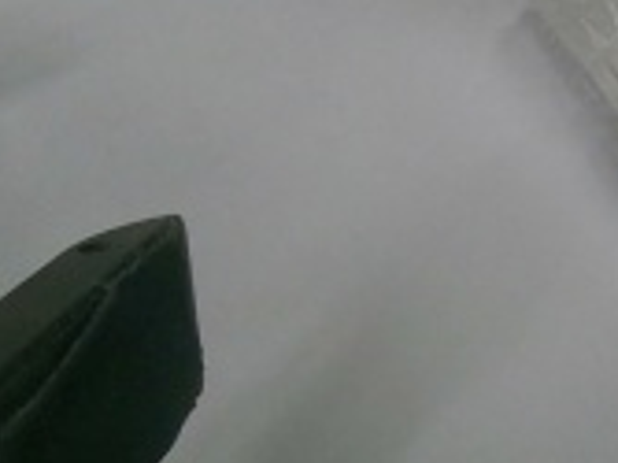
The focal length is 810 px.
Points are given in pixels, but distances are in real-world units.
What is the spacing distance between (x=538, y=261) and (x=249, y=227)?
63 millimetres

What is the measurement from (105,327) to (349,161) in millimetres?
111

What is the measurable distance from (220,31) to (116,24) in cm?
2.2

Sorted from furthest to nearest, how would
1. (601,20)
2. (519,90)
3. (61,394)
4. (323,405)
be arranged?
(519,90) > (601,20) > (323,405) > (61,394)

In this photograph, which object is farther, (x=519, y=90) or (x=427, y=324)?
(x=519, y=90)

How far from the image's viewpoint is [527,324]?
16.7cm

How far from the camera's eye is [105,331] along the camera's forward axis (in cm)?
7.8

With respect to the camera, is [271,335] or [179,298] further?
[271,335]

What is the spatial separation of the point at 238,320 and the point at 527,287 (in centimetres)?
6.1

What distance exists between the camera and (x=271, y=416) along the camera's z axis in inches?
5.98

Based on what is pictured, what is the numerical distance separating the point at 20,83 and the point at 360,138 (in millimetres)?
71

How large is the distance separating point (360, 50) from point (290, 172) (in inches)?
1.63

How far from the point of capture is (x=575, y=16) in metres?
0.18

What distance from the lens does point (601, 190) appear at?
0.19 m

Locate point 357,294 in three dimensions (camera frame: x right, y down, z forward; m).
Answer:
(0.010, 0.013, 0.166)

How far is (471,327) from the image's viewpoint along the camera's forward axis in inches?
6.53

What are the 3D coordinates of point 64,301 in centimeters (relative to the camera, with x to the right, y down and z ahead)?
(-2.1, 0.6, 7.7)

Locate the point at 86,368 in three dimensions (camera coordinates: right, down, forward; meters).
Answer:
(-0.018, 0.012, 0.075)

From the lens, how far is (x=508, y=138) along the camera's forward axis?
0.19 metres

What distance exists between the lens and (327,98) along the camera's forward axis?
19.0 centimetres

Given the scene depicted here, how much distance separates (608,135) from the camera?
197 millimetres

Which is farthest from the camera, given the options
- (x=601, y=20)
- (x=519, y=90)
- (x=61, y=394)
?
(x=519, y=90)

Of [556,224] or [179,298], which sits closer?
[179,298]
